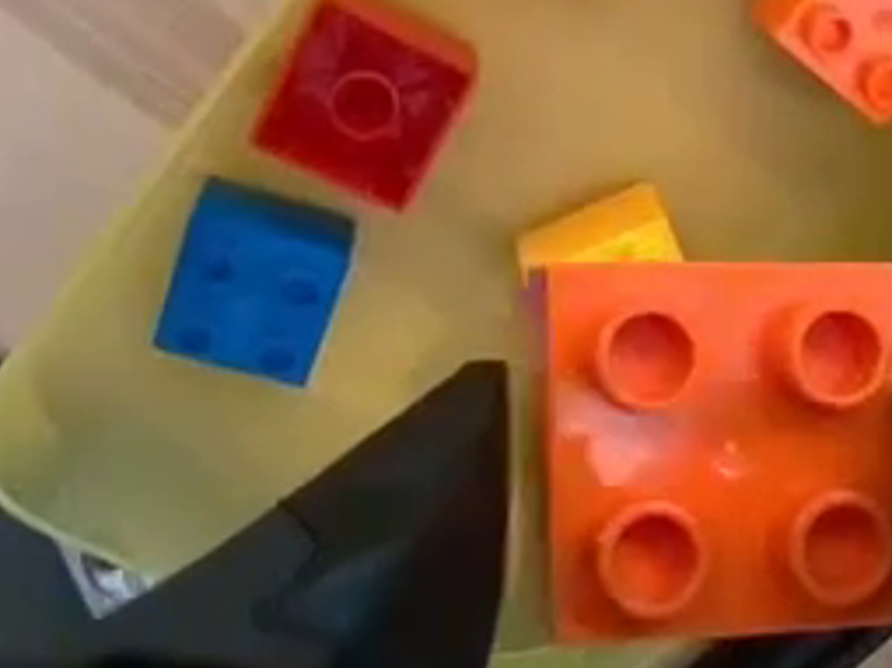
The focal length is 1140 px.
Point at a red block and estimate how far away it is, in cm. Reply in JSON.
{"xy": [369, 92], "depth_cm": 21.1}
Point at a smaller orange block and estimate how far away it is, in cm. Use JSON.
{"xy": [872, 5], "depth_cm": 21.5}
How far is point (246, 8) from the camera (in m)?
0.221
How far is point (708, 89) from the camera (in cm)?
24.0
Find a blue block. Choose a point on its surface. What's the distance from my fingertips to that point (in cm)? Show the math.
Where the fingertips would meet: at (718, 414), depth: about 10.9 cm
Blue block: at (253, 274), depth: about 22.1 cm
Ahead = object depth - fingertip depth = 22.1 - 10.9 = 11.2 cm
Right of the fingertips: about -7.9 cm
Down from the fingertips: about -0.8 cm
Total distance = sqrt(ahead^2 + right^2 + down^2) = sqrt(11.2^2 + (-7.9)^2 + (-0.8)^2) = 13.7 cm
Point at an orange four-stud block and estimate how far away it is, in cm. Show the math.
Pixel: (715, 449)
Edges: (714, 264), (727, 634)
Size in the image = sqrt((727 - 714)^2 + (634 - 264)^2) = 370 px
Real size: about 3.1 cm
Depth = focal length * real size / size in the image = 1140 * 3.1 / 370 = 9.6 cm
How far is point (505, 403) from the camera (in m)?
0.093
